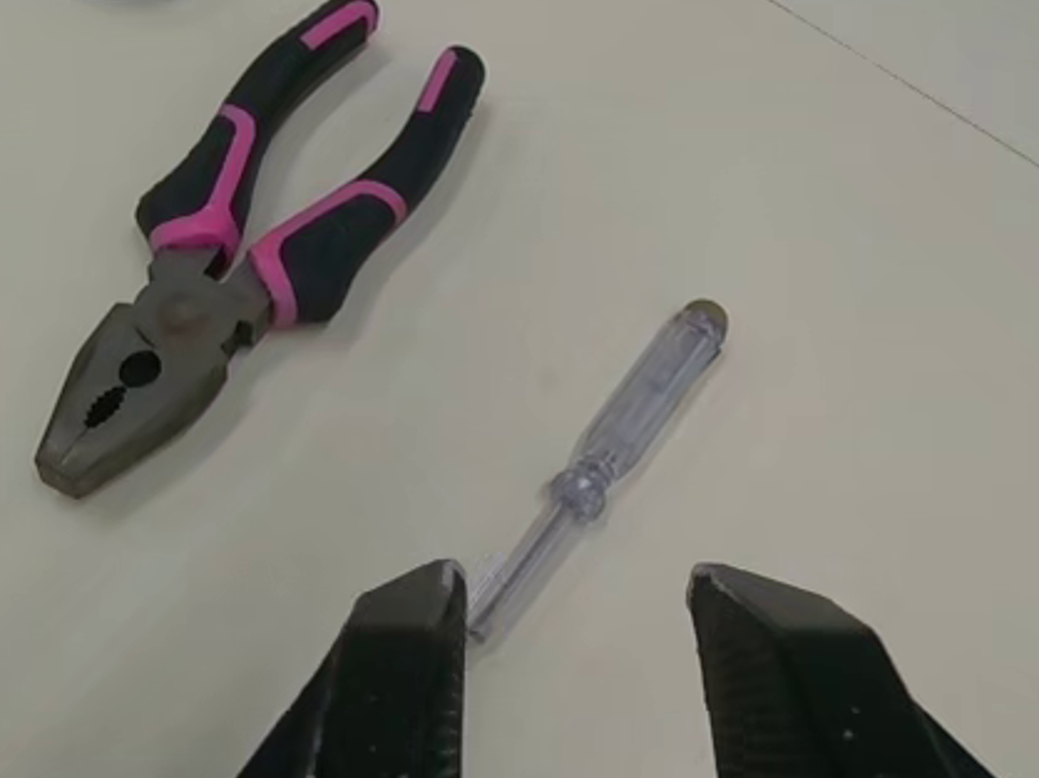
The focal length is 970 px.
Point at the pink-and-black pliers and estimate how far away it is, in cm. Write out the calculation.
Location: (147, 374)
Edges: (159, 185), (324, 320)
Size in the image = sqrt((324 - 159)^2 + (320 - 185)^2) = 213 px
Actual size ≈ 4.6 cm
Distance = focal length * actual size / size in the image = 970 * 4.6 / 213 = 20.9 cm
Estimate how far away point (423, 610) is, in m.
0.083
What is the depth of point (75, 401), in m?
0.185
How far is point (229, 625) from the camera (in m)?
0.188
